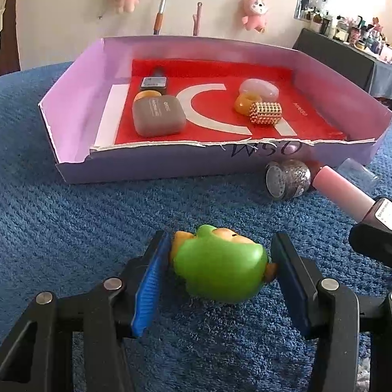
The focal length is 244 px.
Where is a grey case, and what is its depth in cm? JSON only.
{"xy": [159, 117], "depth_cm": 20.9}
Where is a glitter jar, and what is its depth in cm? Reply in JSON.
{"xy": [287, 180], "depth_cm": 17.0}
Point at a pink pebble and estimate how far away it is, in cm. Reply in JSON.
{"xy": [258, 89], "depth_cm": 29.7}
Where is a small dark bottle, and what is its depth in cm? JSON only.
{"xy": [154, 81], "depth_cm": 27.1}
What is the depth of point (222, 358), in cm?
9.4
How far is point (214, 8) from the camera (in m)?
1.165
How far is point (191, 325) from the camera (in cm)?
10.5
